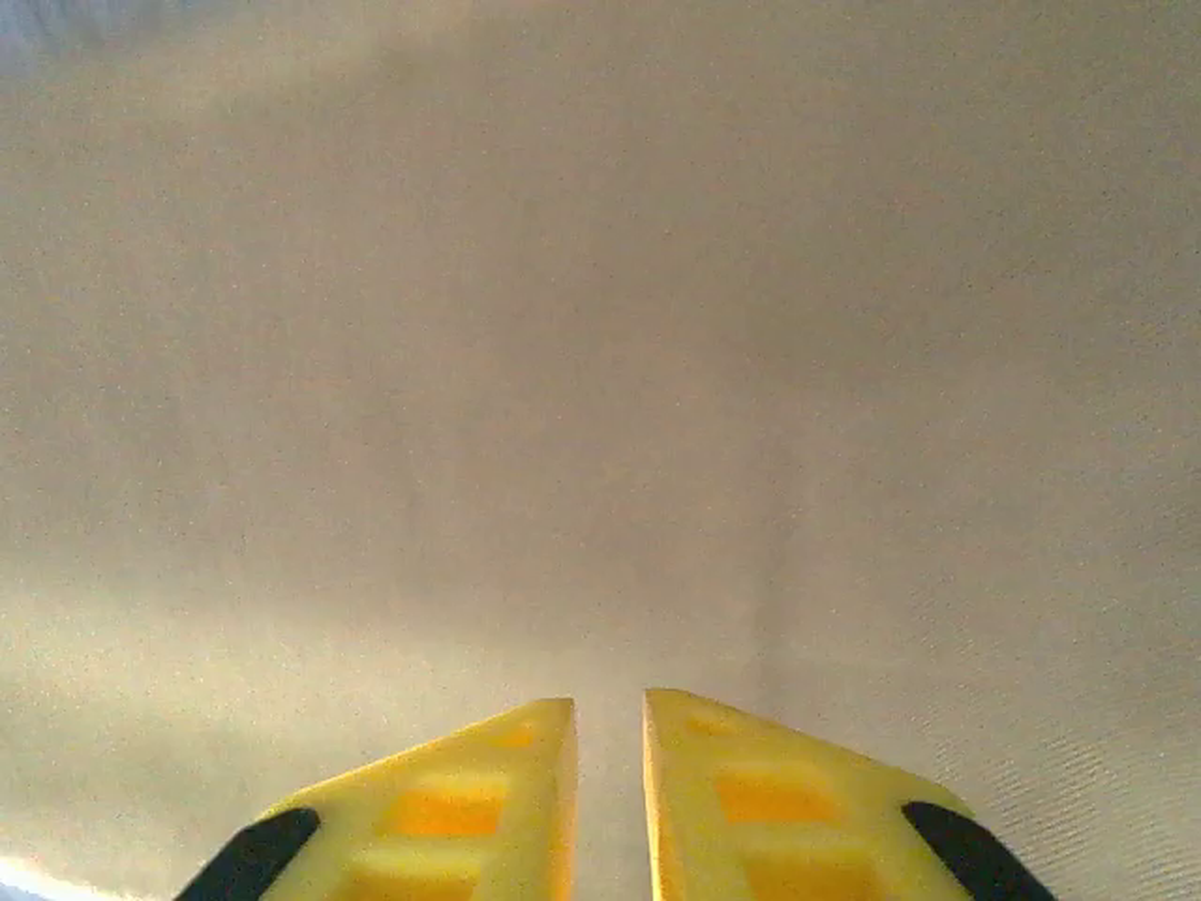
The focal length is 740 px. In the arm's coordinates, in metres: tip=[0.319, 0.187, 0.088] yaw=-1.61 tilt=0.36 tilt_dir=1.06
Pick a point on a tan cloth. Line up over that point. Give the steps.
Tan cloth: at (470, 365)
Where the gripper would land: (713, 528)
Offset right in the picture ≈ -0.054 m
Offset up in the picture ≈ 0.034 m
Picture right, in the arm's axes = (cos(yaw), sin(yaw)) = (cos(-1.61), sin(-1.61)) = (-0.039, -0.999)
Picture up, in the arm's axes = (-sin(yaw), cos(yaw)) = (0.999, -0.039)
Move = offset right * picture right + offset up * picture up = -0.054 * (-0.039, -0.999) + 0.034 * (0.999, -0.039) = (0.036, 0.053) m
Target = tip + move = (0.319, 0.187) + (0.036, 0.053) = (0.355, 0.240) m
Length of the move = sqrt(0.036^2 + 0.053^2) = 0.064 m
Lined up to begin with (within 0.02 m)? 0.064 >= 0.02, so no
